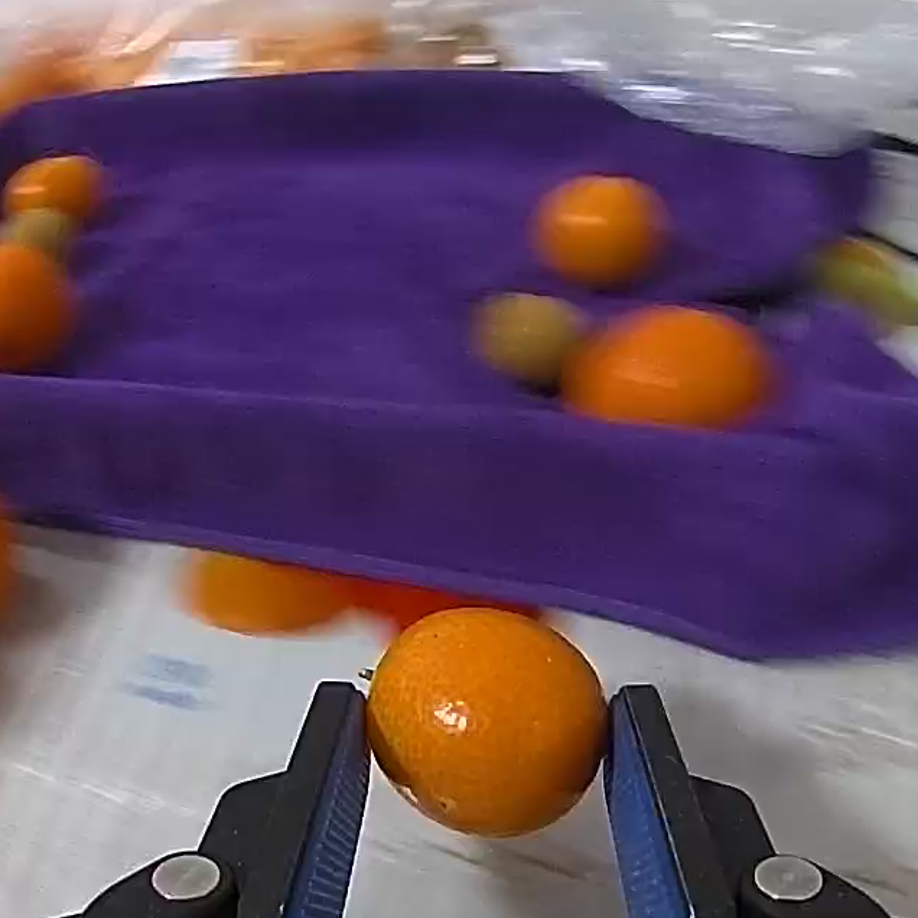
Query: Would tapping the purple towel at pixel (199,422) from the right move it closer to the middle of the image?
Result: no
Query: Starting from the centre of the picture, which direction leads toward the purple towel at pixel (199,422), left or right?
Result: left
